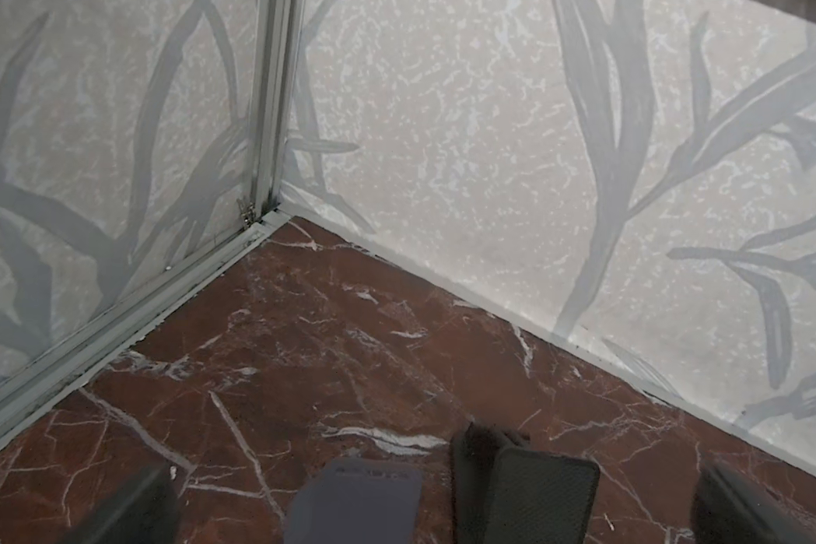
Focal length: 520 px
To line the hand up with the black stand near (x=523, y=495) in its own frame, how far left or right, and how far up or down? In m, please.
right: 0.057, down: 0.211
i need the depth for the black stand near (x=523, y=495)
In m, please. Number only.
0.325
